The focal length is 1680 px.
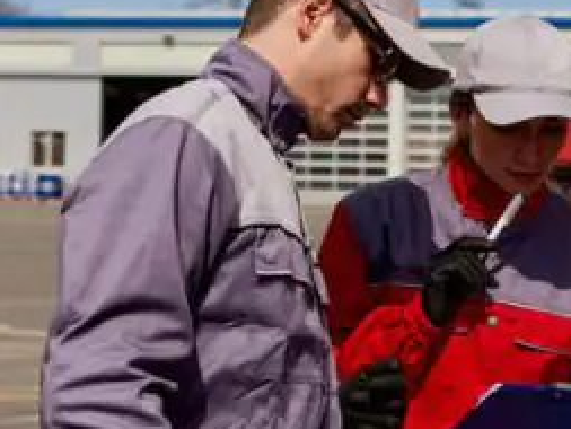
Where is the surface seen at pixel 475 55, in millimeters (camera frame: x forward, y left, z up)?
(3030, -342, 288)

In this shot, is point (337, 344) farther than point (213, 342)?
Yes

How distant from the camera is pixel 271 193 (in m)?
2.30

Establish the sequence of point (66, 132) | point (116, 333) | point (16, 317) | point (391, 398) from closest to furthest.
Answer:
point (116, 333) → point (391, 398) → point (16, 317) → point (66, 132)

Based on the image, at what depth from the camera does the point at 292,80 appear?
2.40m

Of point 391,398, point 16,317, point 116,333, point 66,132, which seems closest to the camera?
point 116,333

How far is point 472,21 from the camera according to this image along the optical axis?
4450cm

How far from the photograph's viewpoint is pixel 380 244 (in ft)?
10.1

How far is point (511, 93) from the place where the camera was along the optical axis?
2929 millimetres

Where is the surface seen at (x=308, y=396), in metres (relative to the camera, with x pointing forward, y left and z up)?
(2.30, -0.03, -0.25)

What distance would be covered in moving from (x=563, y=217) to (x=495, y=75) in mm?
306

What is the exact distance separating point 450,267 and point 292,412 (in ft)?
2.06

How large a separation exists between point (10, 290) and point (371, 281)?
1459 cm

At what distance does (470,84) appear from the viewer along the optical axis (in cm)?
301

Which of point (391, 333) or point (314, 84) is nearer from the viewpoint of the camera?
point (314, 84)

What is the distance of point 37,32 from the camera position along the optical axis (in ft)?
167

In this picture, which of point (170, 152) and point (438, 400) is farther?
point (438, 400)

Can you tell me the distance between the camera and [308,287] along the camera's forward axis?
2.33m

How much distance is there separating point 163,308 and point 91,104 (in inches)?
1917

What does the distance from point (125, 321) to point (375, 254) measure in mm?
1028

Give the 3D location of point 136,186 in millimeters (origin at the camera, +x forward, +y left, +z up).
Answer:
(2151, 182, 36)

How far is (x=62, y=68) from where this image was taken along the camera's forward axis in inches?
1981

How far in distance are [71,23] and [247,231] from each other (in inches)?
1918
